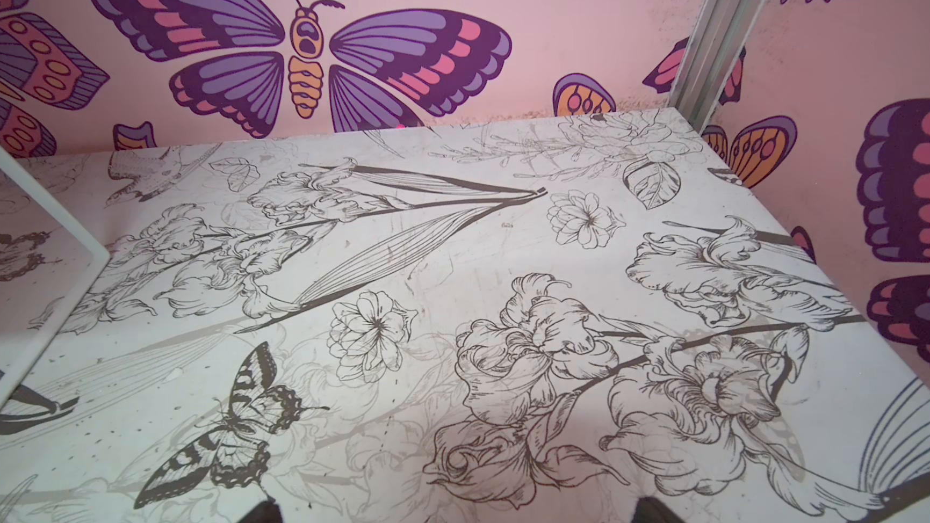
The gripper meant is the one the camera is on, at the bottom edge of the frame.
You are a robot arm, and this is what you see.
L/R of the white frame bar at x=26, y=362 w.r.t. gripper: left
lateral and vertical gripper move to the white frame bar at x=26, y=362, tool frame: left 26 cm and down 4 cm
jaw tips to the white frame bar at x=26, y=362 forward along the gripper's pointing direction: 12 cm
